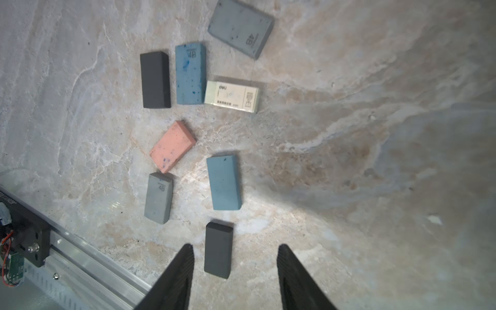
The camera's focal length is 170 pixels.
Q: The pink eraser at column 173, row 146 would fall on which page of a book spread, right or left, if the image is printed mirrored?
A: right
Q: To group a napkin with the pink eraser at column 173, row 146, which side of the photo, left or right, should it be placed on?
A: left
